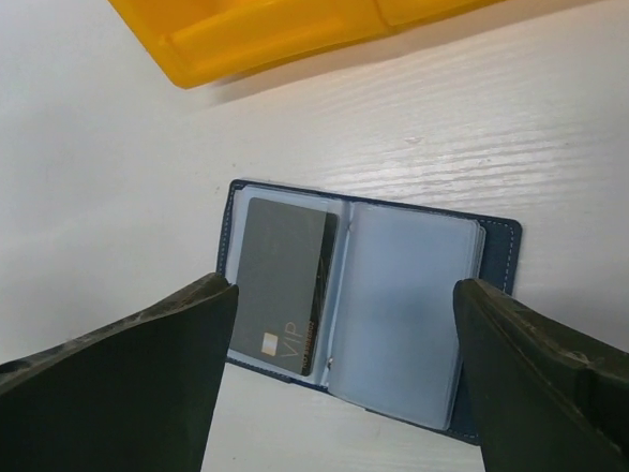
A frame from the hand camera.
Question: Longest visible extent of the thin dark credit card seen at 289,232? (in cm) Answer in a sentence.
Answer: Measured end to end, the thin dark credit card seen at 289,232 is approximately 8.5 centimeters.

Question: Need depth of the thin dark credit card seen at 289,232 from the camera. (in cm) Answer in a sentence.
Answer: The depth of the thin dark credit card seen at 289,232 is 24.4 centimeters.

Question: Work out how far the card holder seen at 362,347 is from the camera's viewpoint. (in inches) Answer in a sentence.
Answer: In camera coordinates, the card holder seen at 362,347 has a depth of 8.8 inches.

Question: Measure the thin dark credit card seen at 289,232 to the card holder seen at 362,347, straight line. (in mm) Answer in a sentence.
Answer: Between the thin dark credit card seen at 289,232 and the card holder seen at 362,347, the distance is 70 millimeters.

